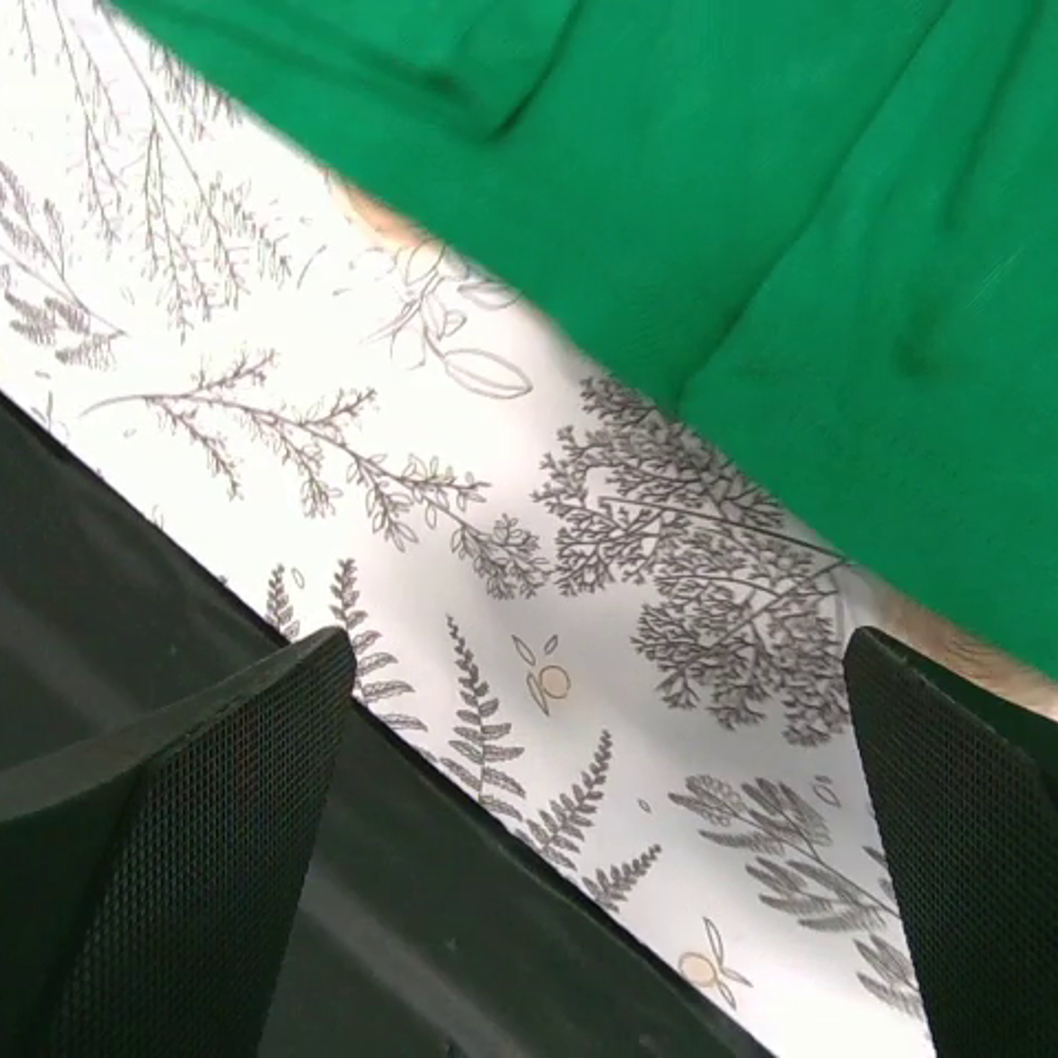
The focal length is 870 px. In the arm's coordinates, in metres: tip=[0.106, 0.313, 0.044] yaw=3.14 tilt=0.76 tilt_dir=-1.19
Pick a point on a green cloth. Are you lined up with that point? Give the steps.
Green cloth: at (959, 263)
Spot straight below the gripper: (651, 604)
Gap right in the picture: about 0.055 m
Gap up in the picture: about 0.066 m
Picture right, in the arm's axes = (cos(yaw), sin(yaw)) = (cos(3.14), sin(3.14)) = (-1.000, 0.002)
Picture up, in the arm's axes = (-sin(yaw), cos(yaw)) = (-0.002, -1.000)
Move = gap right * picture right + gap up * picture up = 0.055 * (-1.000, 0.002) + 0.066 * (-0.002, -1.000) = (-0.055, -0.066) m
Target = tip + move = (0.106, 0.313) + (-0.055, -0.066) = (0.051, 0.247) m
Distance to move = sqrt((-0.055)^2 + (-0.066)^2) = 0.086 m
Lined up (within 0.02 m)? 0.086 >= 0.02, so no
